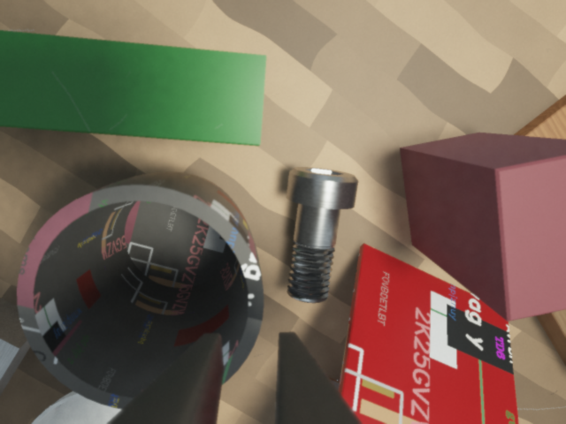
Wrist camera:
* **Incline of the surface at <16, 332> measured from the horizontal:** 90°
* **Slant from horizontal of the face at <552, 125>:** 0°
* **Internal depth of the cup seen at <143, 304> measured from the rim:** 3.1 inches
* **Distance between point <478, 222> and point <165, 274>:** 5.6 inches
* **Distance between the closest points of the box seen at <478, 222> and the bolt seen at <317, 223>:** 1.0 inches
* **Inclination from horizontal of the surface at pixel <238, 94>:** 0°
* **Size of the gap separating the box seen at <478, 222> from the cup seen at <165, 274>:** 2.9 inches
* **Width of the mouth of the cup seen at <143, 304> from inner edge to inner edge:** 2.5 inches
